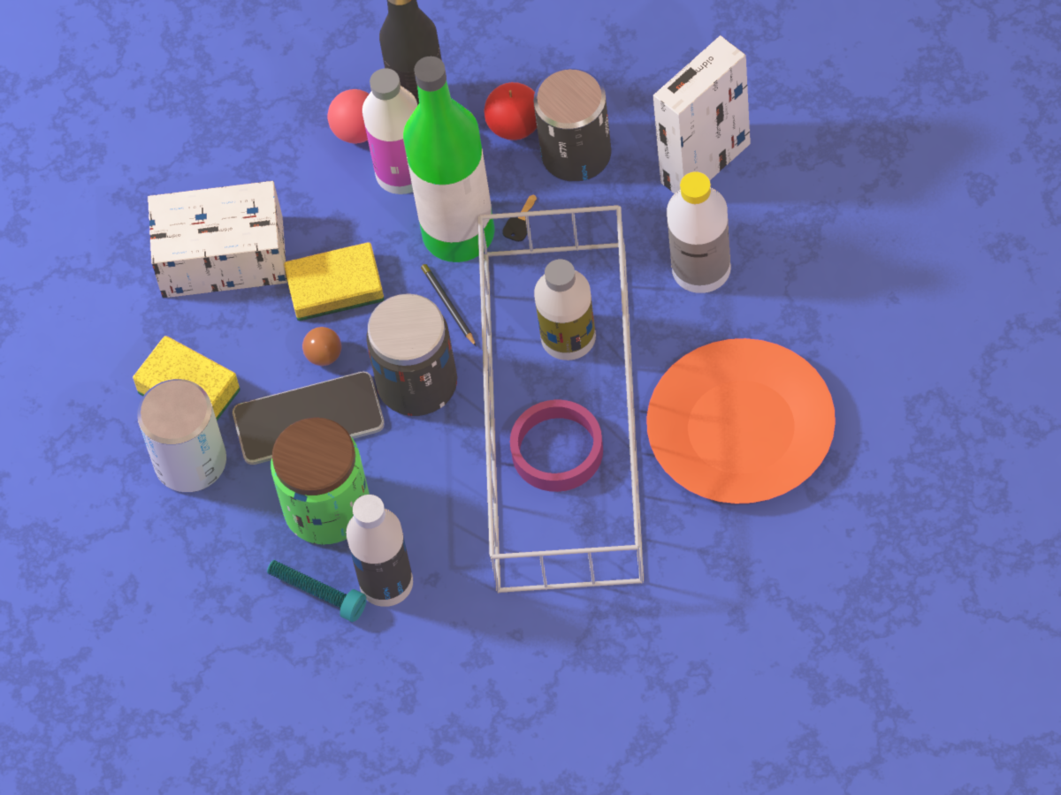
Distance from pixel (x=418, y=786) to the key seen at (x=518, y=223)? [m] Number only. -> 0.64
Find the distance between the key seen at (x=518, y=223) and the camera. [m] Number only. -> 4.05
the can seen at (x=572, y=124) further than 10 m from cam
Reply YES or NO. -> NO
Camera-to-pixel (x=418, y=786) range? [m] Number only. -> 3.75
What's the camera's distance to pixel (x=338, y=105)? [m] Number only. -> 4.08
